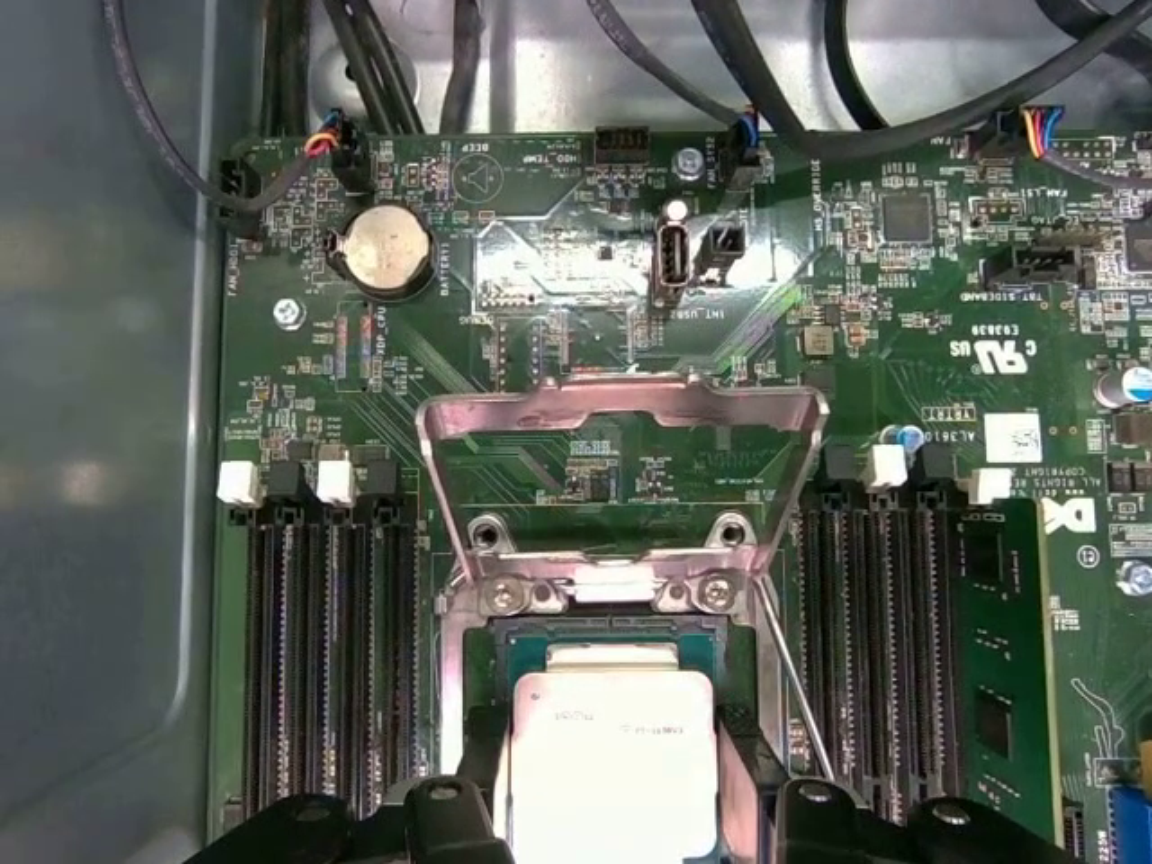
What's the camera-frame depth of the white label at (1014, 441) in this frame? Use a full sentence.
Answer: From the lens, the white label at (1014, 441) is about 6.5 inches away.
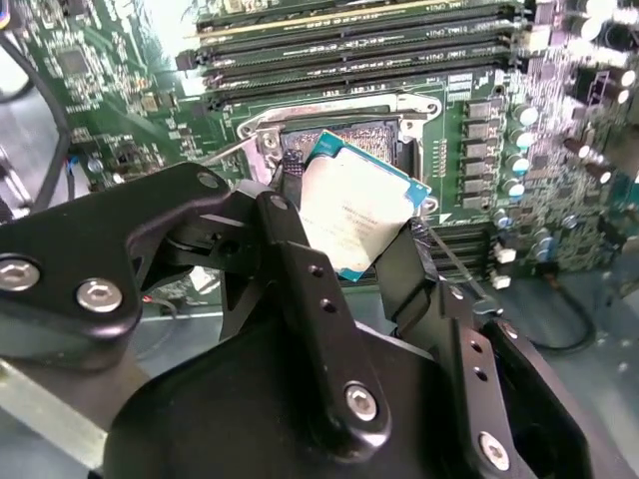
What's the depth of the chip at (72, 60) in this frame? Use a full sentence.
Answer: From the lens, the chip at (72, 60) is about 7.3 inches away.
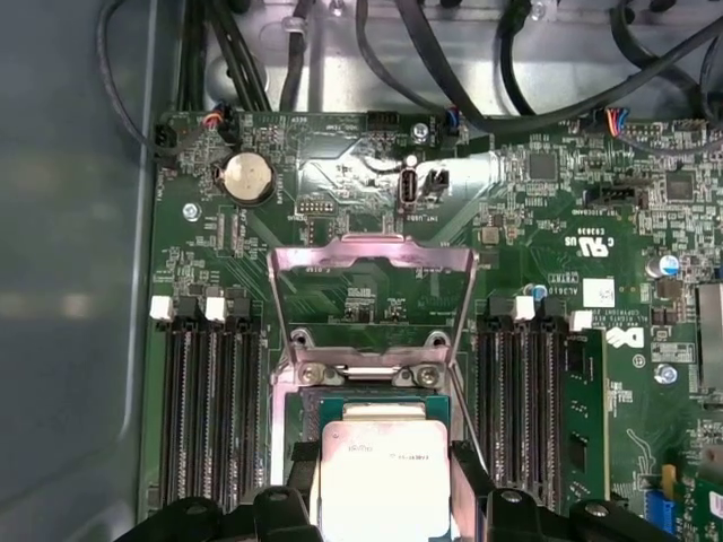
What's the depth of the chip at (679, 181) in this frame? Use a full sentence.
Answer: From the lens, the chip at (679, 181) is about 7.4 inches away.
